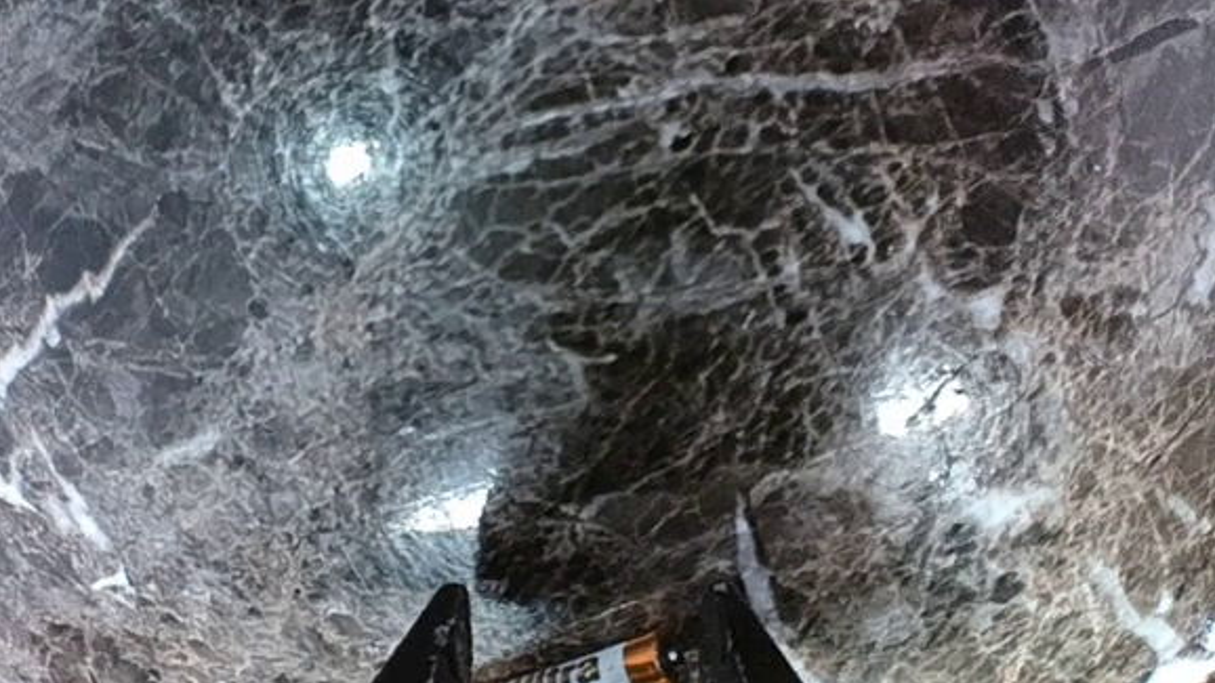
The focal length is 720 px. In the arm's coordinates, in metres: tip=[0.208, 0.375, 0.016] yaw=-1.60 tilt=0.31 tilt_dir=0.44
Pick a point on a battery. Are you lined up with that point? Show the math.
Battery: pixel (646, 669)
Where the gripper would land: (588, 598)
Error right in the image ≈ 0.009 m
Error up in the image ≈ -0.008 m
Image right, in the arm's axes = (cos(yaw), sin(yaw)) = (cos(-1.60), sin(-1.60)) = (-0.029, -1.000)
Image up, in the arm's axes = (-sin(yaw), cos(yaw)) = (1.000, -0.029)
Move = error right · image right + error up · image up = 0.009 · (-0.029, -1.000) + (-0.008) · (1.000, -0.029) = (-0.008, -0.009) m
Target = tip + move = (0.208, 0.375) + (-0.008, -0.009) = (0.200, 0.366) m
Length of the move = √((-0.008)² + (-0.009)²) = 0.012 m
Lined up (within 0.02 m)? 0.012 < 0.02, so yes
